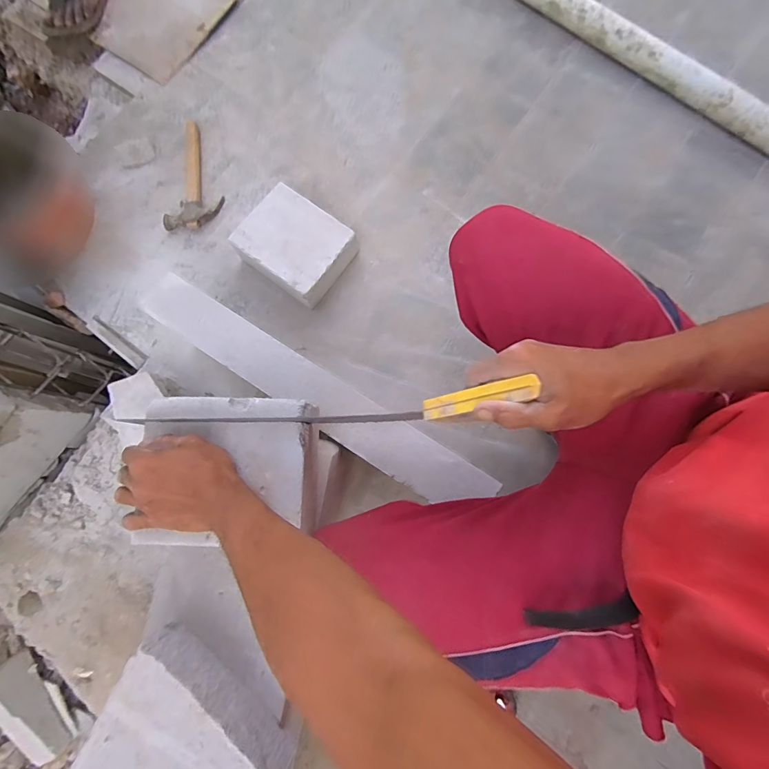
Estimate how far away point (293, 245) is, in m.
0.774
